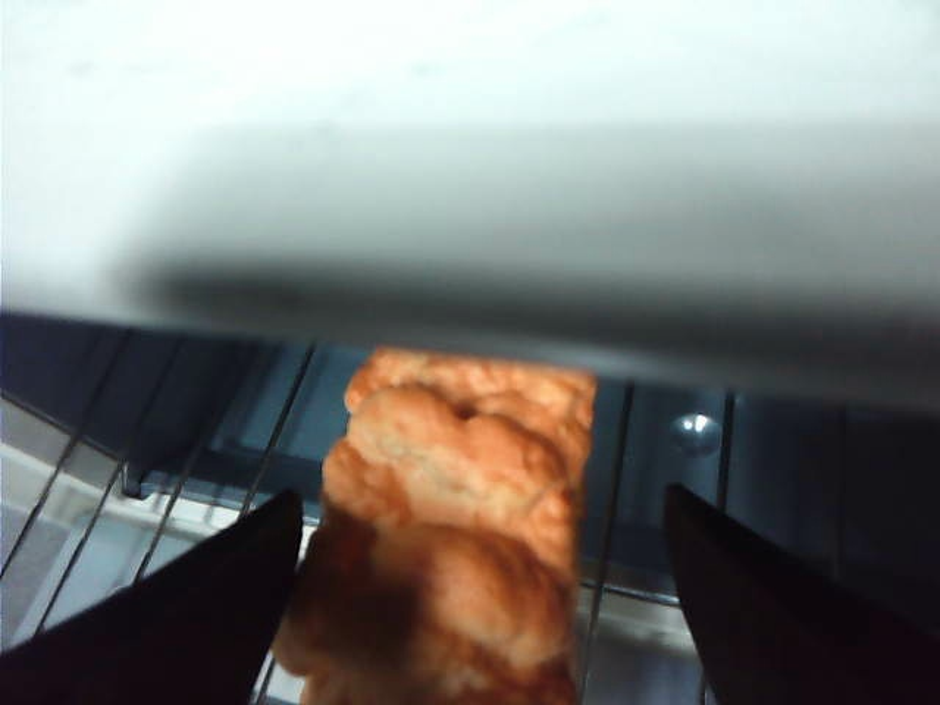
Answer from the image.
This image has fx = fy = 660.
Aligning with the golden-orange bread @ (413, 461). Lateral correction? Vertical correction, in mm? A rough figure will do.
13 millimetres to the left, 14 millimetres up.
